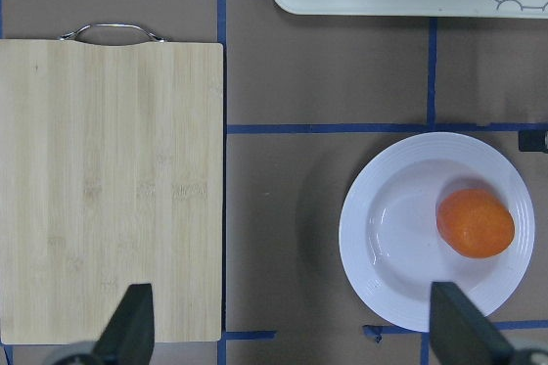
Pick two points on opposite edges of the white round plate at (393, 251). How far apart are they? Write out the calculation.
Actual size ≈ 22.2 cm
Edges: (340, 255), (531, 203)
Apparent size = √((531 - 340)² + (255 - 203)²) = 198 px
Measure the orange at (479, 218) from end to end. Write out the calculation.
Actual size ≈ 7.1 cm
Edges: (451, 247), (498, 200)
Apparent size = √((498 - 451)² + (247 - 200)²) = 66 px
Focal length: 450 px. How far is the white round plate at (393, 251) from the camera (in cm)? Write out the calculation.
Distance from the camera = focal length × actual size / apparent size = 450 × 22.2 / 198 = 50.5 cm
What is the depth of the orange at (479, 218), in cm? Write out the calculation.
Distance from the camera = focal length × actual size / apparent size = 450 × 7.1 / 66 = 48.4 cm
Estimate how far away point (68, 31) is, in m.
0.493
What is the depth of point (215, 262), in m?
0.505
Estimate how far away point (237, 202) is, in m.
0.517
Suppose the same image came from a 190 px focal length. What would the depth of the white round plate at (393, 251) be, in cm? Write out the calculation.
Distance from the camera = focal length × actual size / apparent size = 190 × 22.2 / 198 = 21.3 cm
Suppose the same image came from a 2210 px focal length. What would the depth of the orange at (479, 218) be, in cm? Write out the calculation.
Distance from the camera = focal length × actual size / apparent size = 2210 × 7.1 / 66 = 237.7 cm
